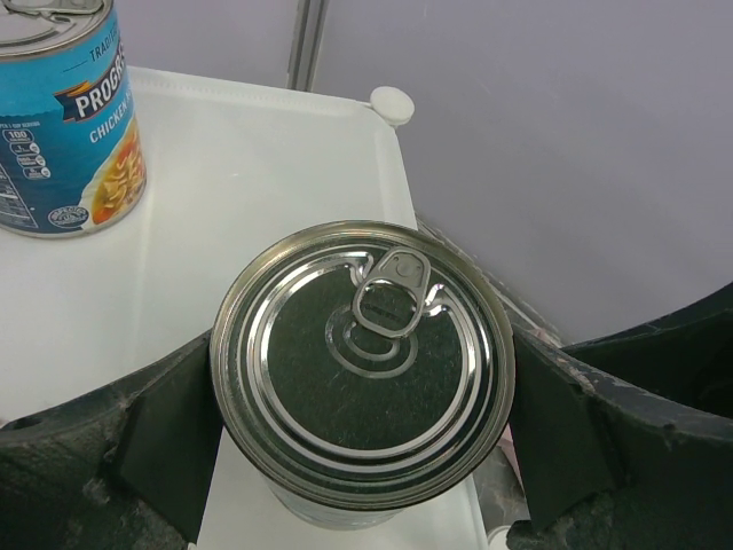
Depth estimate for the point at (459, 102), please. roughly 60 centimeters
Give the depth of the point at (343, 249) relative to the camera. roughly 12 centimeters
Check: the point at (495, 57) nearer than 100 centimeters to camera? yes
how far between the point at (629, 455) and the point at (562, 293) roughly 67 centimeters
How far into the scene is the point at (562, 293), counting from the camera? roughly 68 centimeters
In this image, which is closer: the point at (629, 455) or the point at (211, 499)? the point at (629, 455)
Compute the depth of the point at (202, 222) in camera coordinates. roughly 26 centimeters
